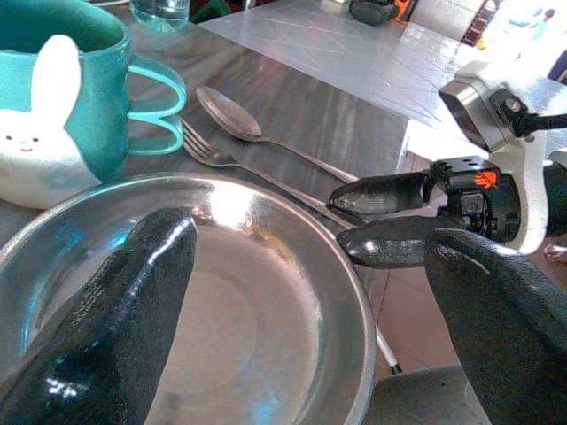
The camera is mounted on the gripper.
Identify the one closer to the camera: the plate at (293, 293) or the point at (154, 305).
The point at (154, 305).
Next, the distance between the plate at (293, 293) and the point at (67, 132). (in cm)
13.8 cm.
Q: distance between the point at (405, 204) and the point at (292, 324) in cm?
11.8 cm.
